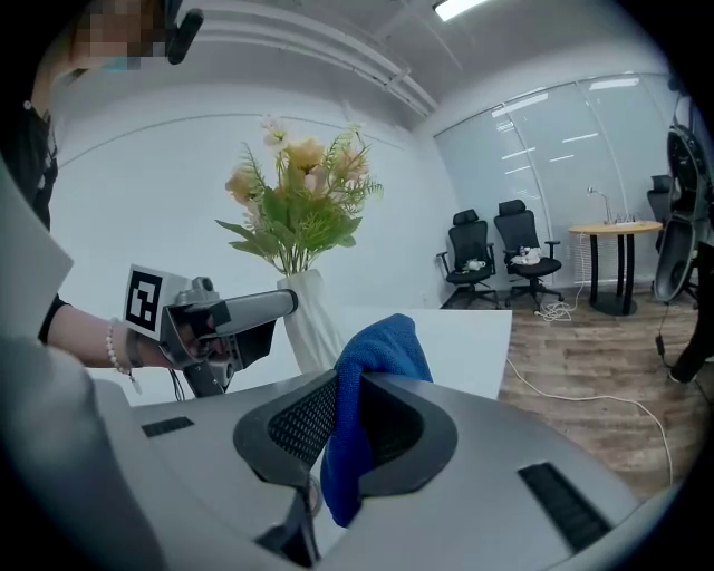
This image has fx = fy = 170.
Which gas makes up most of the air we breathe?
Nitrogen
Between point column 493, row 225 and point column 205, row 274, which is further from where the shot was taken? Return JSON.
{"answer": "point column 493, row 225"}
Distance from camera to point column 438, row 292 minus distance to point column 339, row 278: what is it, in metres? Return JSON.
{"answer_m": 0.86}
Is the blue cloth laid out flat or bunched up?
The blue cloth is bunched up between your gripper's jaws.
Would the vase located at column 312, row 325 be more than 0.07m from the camera in this shot? Return JSON.
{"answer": true}
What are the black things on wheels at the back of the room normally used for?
They are office chairs, used for sitting on at a desk or table.
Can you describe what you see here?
Your gripper is holding a blue cloth near a white table with a white vase of flowers, while a person holds another gripper device on the left and office chairs and a small round table stand in the background.
